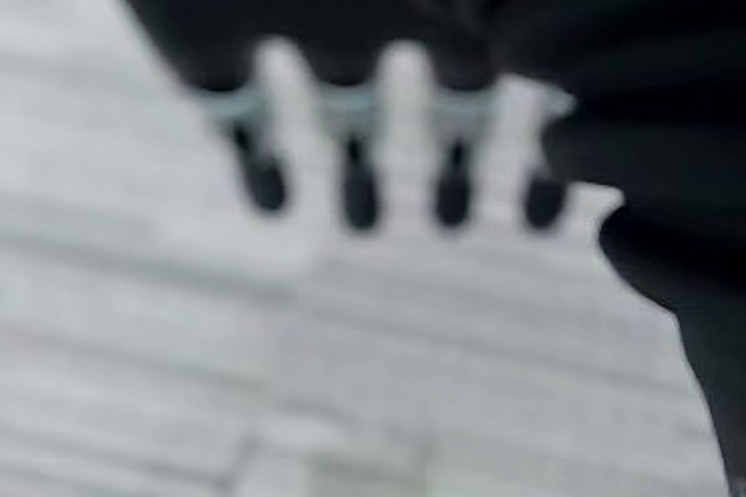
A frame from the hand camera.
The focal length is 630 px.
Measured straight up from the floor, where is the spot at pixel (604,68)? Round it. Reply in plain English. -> Its height is 14 inches.
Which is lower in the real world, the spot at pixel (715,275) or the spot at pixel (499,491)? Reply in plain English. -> The spot at pixel (499,491) is lower.
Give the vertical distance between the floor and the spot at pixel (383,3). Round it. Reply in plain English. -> It's 14 inches up.
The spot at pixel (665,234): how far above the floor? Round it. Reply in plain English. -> It's 14 inches up.
